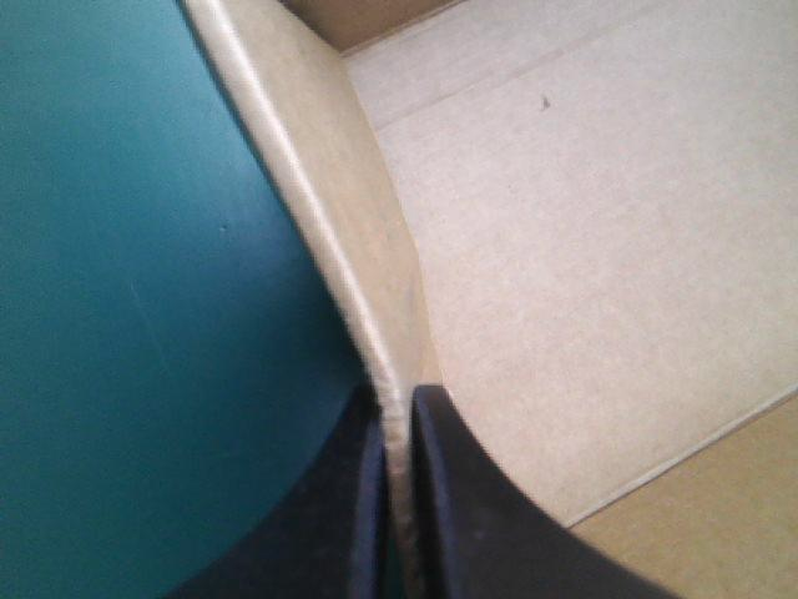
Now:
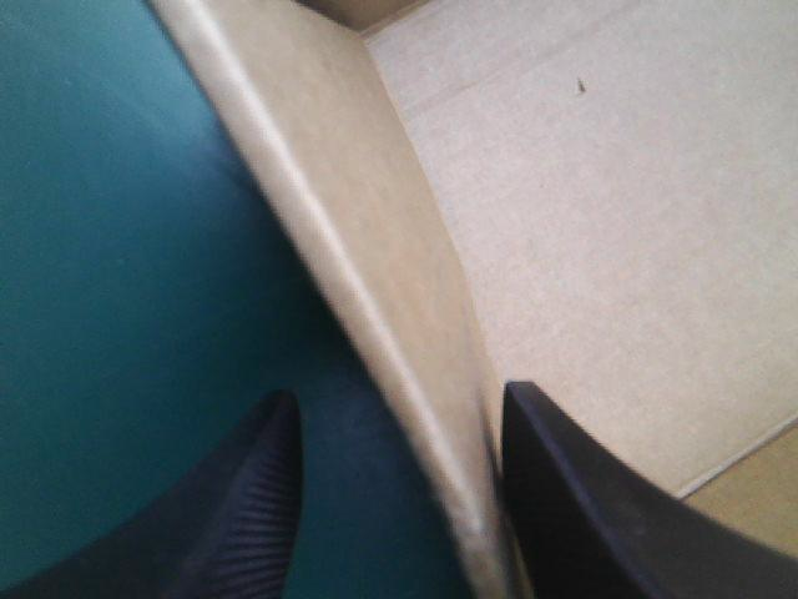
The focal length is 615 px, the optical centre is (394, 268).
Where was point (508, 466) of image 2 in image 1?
on the gripper
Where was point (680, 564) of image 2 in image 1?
on the gripper
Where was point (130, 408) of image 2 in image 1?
[225, 329]
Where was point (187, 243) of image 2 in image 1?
[273, 219]
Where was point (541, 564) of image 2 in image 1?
on the gripper
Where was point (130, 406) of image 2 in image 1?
[225, 327]
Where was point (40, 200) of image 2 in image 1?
[184, 184]
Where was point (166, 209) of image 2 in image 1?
[262, 195]
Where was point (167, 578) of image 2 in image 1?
on the gripper
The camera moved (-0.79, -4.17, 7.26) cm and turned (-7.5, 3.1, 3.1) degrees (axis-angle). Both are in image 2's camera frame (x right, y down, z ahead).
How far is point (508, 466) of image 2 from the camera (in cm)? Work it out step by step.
Match in image 1: it moves with the camera, so can't triangulate
Depth: about 11.3 cm
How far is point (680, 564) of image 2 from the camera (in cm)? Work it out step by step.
Match in image 1: it moves with the camera, so can't triangulate
Depth: about 6.2 cm
